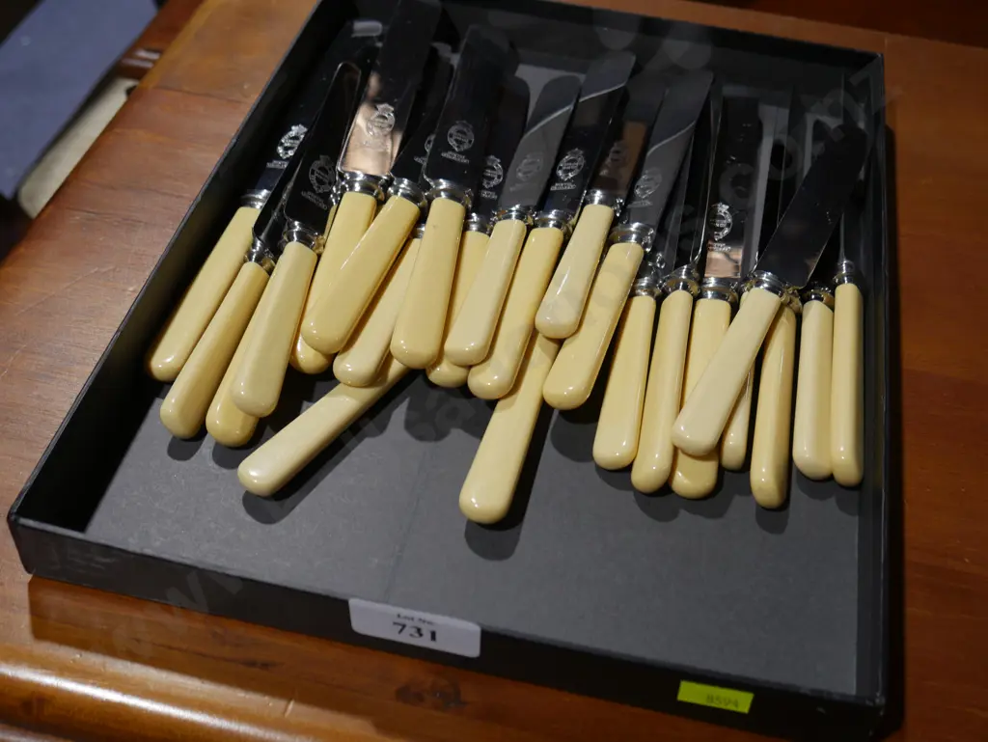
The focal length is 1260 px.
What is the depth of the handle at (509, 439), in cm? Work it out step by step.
Edge pixels: (539, 334), (477, 522)
Real size parallel to the image plane ≈ 7.4 cm
Apparent size = √((539 − 477)² + (522 − 334)²) = 198 px
Depth = focal length × real size ÷ apparent size = 1260 × 7.4 ÷ 198 = 47.1 cm
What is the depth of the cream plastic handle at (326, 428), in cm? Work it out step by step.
Edge pixels: (245, 490), (392, 359)
Real size parallel to the image plane ≈ 7.6 cm
Apparent size = √((392 − 245)² + (490 − 359)²) = 197 px
Depth = focal length × real size ÷ apparent size = 1260 × 7.6 ÷ 197 = 48.6 cm
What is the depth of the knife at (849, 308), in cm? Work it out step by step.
Edge pixels: (859, 171), (857, 484)
Real size parallel to the image plane ≈ 13.9 cm
Apparent size = √((859 − 857)² + (484 − 171)²) = 313 px
Depth = focal length × real size ÷ apparent size = 1260 × 13.9 ÷ 313 = 56.0 cm
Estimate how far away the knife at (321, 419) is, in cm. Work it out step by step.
Edge pixels: (245, 489), (393, 358)
Real size parallel to the image plane ≈ 7.6 cm
Apparent size = √((393 − 245)² + (489 − 358)²) = 198 px
Depth = focal length × real size ÷ apparent size = 1260 × 7.6 ÷ 198 = 48.4 cm
